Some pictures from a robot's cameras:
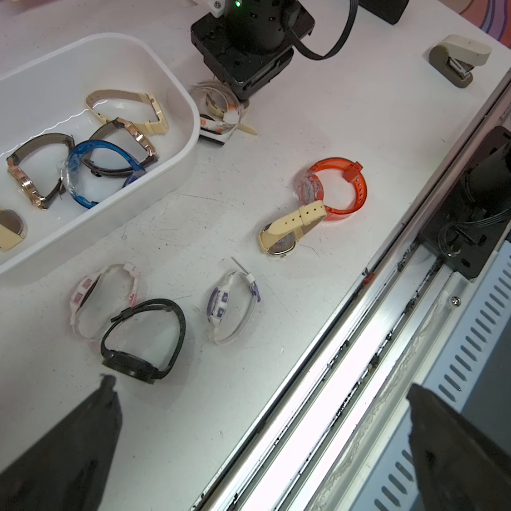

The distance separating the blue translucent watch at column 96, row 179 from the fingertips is 30.2 centimetres.
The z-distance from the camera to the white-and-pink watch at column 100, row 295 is 28.5 centimetres.
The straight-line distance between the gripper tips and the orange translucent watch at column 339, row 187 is 28.6 centimetres.
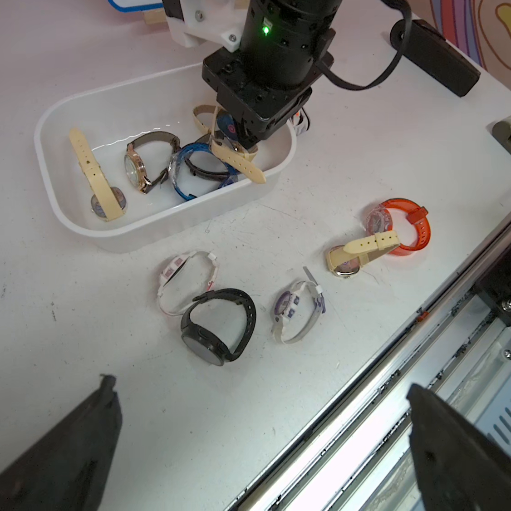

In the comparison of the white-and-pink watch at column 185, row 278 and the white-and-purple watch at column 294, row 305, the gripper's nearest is the white-and-purple watch.
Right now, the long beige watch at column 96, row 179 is 27.1 centimetres from the gripper tips.
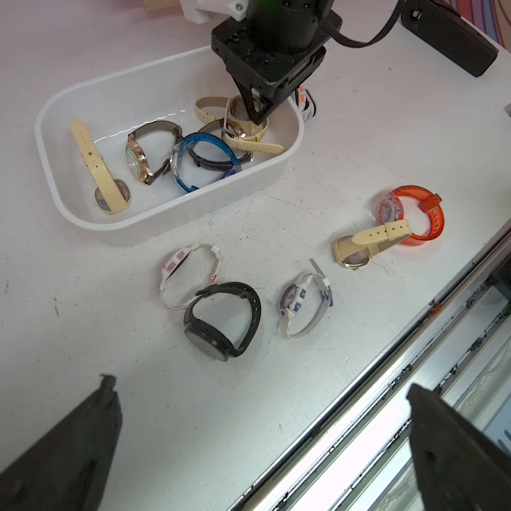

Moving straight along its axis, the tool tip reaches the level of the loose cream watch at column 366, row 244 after 18.7 centimetres.
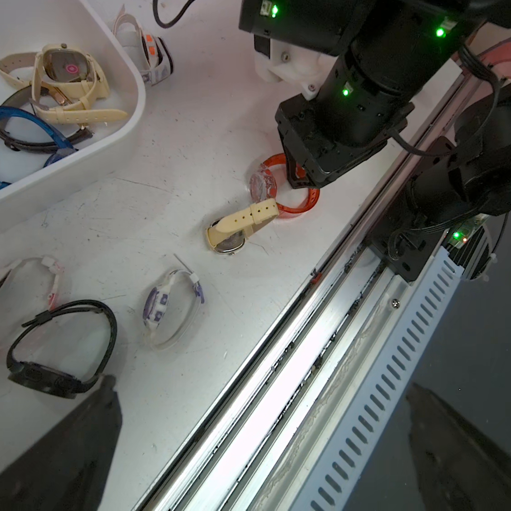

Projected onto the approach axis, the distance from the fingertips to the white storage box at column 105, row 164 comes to 19.4 centimetres.
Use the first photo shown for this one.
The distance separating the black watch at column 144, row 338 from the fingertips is 21.3 centimetres.
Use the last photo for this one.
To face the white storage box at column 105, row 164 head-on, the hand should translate 13.0 centimetres left and 2.0 centimetres up.
